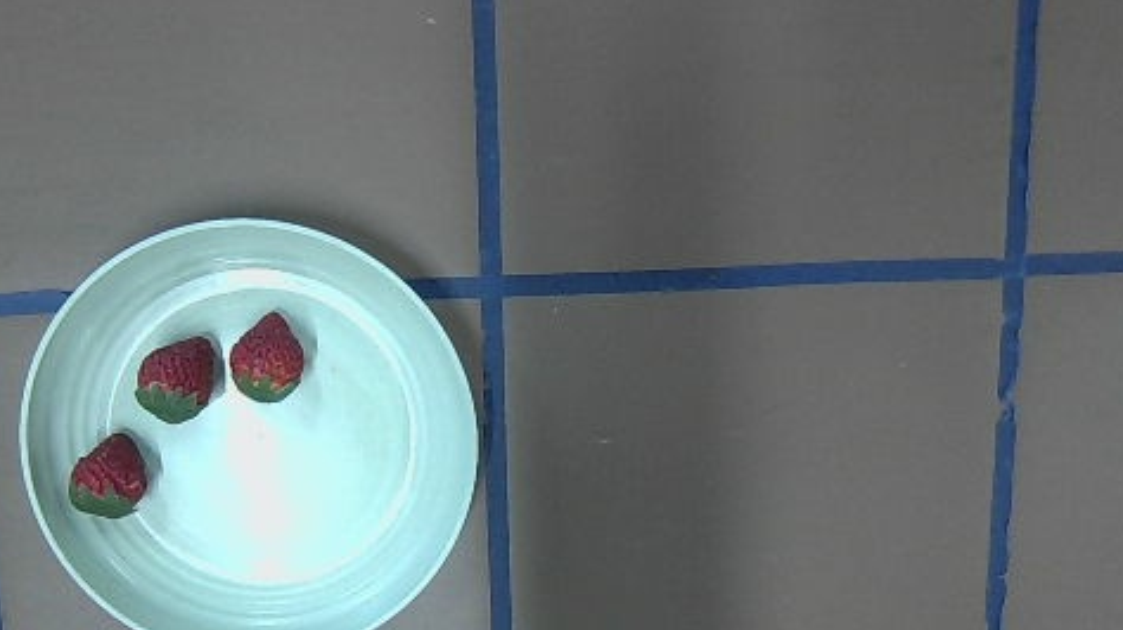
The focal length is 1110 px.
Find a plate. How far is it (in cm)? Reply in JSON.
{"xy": [361, 479], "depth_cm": 50.8}
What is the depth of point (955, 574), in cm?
53.4
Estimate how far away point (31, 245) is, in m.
0.491
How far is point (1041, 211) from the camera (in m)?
0.503
